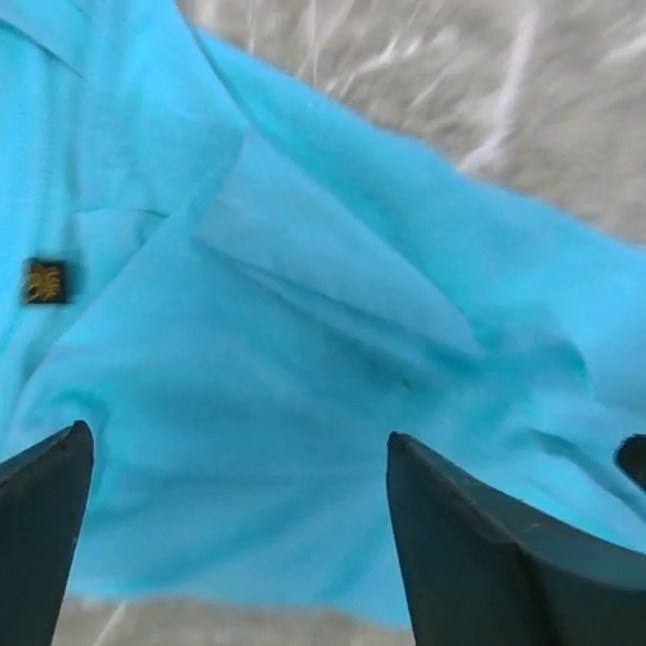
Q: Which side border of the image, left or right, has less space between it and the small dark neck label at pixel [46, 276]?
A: Left
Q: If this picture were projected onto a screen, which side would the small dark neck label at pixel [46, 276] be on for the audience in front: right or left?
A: Left
